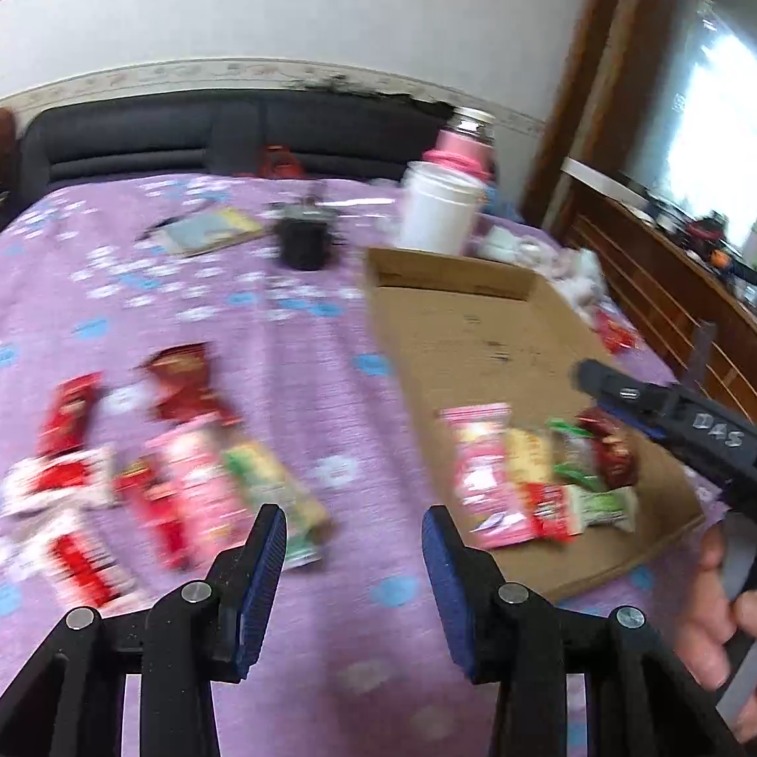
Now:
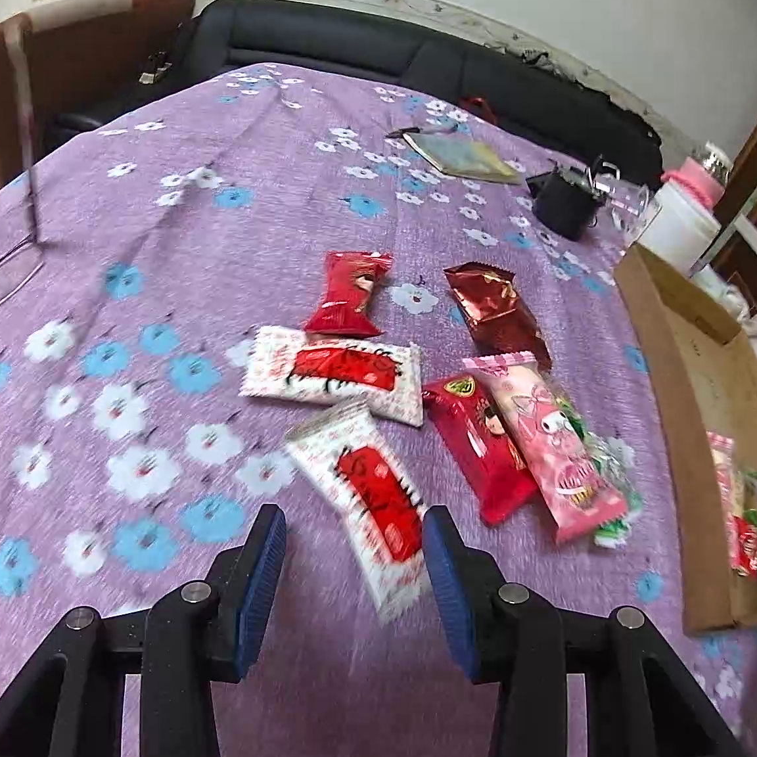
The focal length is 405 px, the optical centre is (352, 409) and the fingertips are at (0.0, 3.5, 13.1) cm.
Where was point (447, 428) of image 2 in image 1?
[136, 502]
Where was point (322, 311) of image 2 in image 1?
[44, 440]
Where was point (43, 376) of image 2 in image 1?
out of view
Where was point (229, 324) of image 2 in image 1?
[1, 465]
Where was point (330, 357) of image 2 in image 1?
[49, 474]
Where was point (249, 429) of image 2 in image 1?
[14, 537]
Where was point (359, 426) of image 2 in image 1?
[65, 519]
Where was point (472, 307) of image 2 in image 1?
[164, 391]
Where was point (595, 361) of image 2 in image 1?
[313, 388]
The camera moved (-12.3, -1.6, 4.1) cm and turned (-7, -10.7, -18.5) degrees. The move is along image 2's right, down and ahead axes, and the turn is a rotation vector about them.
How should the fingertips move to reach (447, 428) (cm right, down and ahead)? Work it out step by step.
In image 1: (136, 502)
Lens distortion: too large to triangulate
Depth by eye ≈ 16.3 cm
Right of the camera = (x − centre x) × depth ÷ focal length = (447 − 352) × 16.3 ÷ 405 = 3.8 cm
Down from the camera = (y − centre y) × depth ÷ focal length = (428 − 409) × 16.3 ÷ 405 = 0.8 cm
Offset = (right, down, depth) − fingertips = (3.8, 0.8, 16.3) − (0.0, 3.5, 13.1) = (3.8, -2.7, 3.2) cm
Between the fingers? no
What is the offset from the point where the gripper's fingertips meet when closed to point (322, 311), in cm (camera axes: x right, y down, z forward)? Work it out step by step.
In image 1: (44, 440)
Lens distortion: too large to triangulate
Depth by eye ≈ 17.4 cm
Right of the camera = (x − centre x) × depth ÷ focal length = (322 − 352) × 17.4 ÷ 405 = -1.3 cm
Down from the camera = (y − centre y) × depth ÷ focal length = (311 − 409) × 17.4 ÷ 405 = -4.2 cm
Offset = (right, down, depth) − fingertips = (-1.3, -4.2, 17.4) − (0.0, 3.5, 13.1) = (-1.3, -7.7, 4.3) cm
Between the fingers? no
